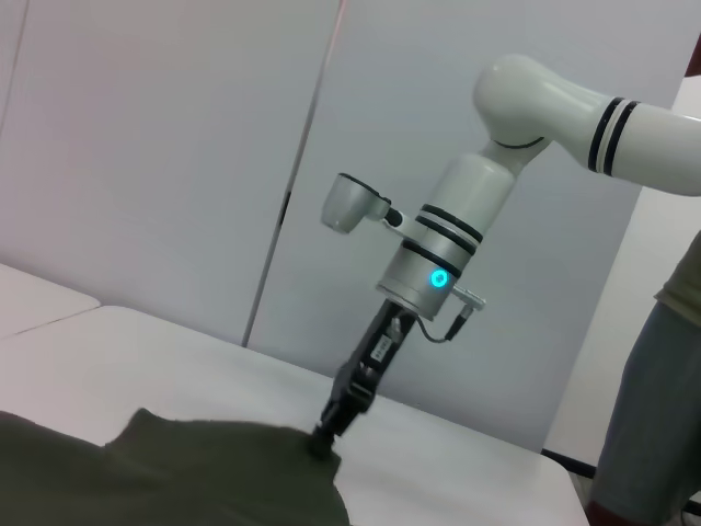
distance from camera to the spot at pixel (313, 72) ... 777 mm
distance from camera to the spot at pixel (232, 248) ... 822 mm
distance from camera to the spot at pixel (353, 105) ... 776 mm
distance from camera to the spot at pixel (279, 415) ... 660 mm
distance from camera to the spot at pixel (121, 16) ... 804 mm
